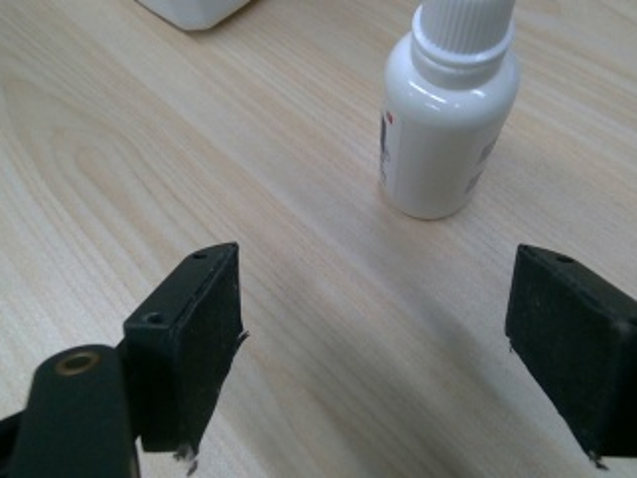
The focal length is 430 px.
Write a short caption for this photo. White bottle in front of black gripper jaws
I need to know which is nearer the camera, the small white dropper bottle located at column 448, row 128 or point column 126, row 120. small white dropper bottle located at column 448, row 128
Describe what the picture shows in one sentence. A white bottle with a ridged cap stands on a light wood-grain surface beyond two black gripper jaws, with part of another white object at the top edge.
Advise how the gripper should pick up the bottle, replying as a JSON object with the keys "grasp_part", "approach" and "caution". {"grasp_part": "the cylindrical body below the neck", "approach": "open the jaws wide enough to pass on either side of the body, then close them evenly", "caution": "use gentle force so the bottle is not squeezed or tipped over"}
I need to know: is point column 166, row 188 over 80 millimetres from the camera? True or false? true
